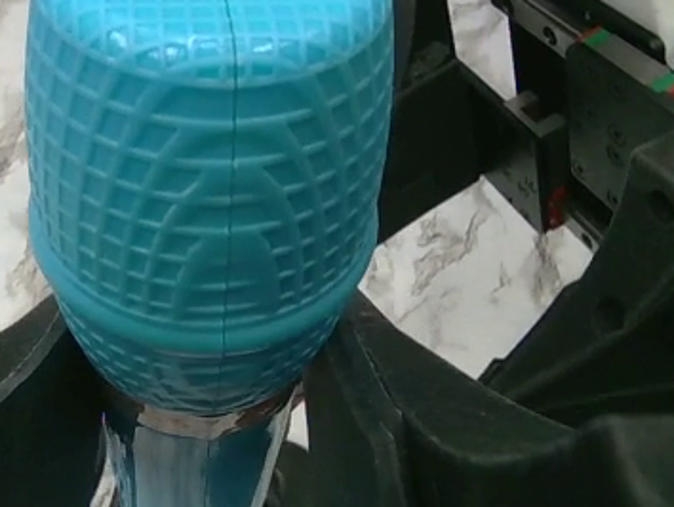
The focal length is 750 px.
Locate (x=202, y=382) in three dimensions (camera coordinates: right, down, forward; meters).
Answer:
(-0.017, 0.016, 0.095)

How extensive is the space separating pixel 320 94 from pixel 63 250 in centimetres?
3.6

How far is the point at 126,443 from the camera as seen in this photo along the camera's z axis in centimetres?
10.1

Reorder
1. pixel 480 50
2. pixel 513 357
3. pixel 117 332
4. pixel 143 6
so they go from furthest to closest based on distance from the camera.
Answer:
1. pixel 480 50
2. pixel 513 357
3. pixel 117 332
4. pixel 143 6

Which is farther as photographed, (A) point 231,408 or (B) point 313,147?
(A) point 231,408

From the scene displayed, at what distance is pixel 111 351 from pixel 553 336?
0.14 m

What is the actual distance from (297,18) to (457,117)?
20.7 centimetres

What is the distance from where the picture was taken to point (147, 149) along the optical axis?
69 mm

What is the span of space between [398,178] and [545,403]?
0.325 ft

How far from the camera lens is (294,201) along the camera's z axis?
0.08 metres

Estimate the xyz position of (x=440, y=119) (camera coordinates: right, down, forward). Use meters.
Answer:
(0.036, -0.048, 0.266)

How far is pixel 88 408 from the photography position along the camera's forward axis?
0.259 feet

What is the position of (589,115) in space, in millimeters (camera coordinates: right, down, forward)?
(66, -37, 204)

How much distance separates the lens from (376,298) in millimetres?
563

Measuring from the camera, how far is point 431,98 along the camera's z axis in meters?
0.26

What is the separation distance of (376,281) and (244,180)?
0.50 meters

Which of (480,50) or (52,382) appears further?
(480,50)

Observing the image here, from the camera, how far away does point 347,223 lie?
8.7cm

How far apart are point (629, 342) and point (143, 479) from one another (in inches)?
5.11

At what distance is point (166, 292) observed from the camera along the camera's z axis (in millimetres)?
82

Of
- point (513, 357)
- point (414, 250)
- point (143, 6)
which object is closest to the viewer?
point (143, 6)

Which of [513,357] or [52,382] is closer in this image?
[52,382]

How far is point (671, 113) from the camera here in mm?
174
